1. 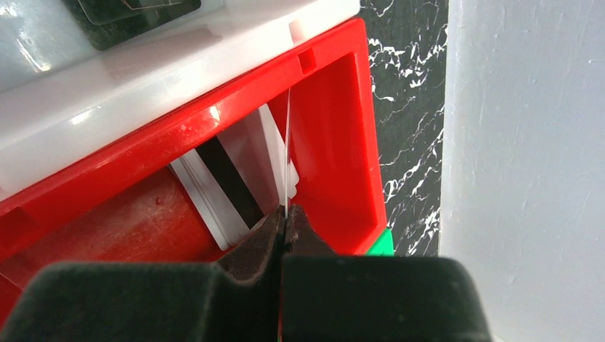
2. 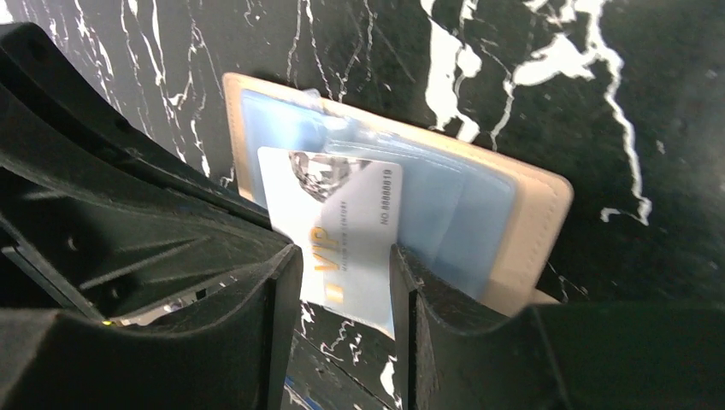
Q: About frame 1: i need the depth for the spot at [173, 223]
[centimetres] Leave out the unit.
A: 17.0
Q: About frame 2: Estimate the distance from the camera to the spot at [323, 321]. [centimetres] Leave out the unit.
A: 22.1
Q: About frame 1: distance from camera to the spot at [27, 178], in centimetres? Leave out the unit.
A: 6.3
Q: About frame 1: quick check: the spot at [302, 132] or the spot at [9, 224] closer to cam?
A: spot at [9, 224]
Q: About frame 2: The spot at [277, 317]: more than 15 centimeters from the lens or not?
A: No.
